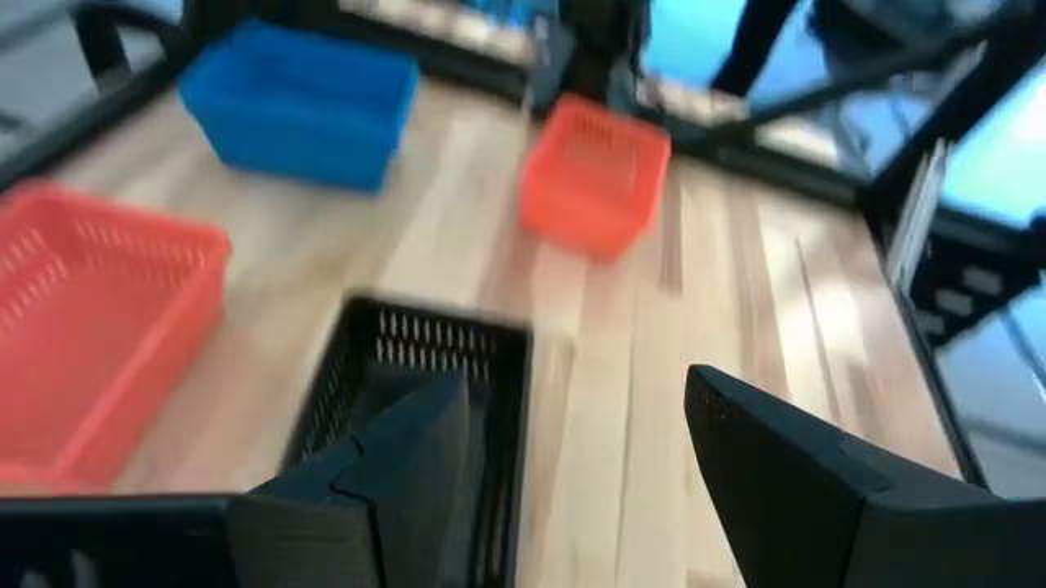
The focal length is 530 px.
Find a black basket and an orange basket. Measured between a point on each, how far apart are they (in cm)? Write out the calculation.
Black basket: pixel (394, 343), depth ≈ 33.1 cm
Orange basket: pixel (110, 268), depth ≈ 32.8 cm
Gap in the image plane ≈ 18.4 cm
Depth gap = 33.1 − 32.8 = 0.3 cm
Total distance = √(gap in the image plane² + depth gap²) = √(18.4² + 0.3²) = 18.4 cm
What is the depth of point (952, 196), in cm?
65.9
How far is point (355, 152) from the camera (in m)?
0.401
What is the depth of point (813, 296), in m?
0.507
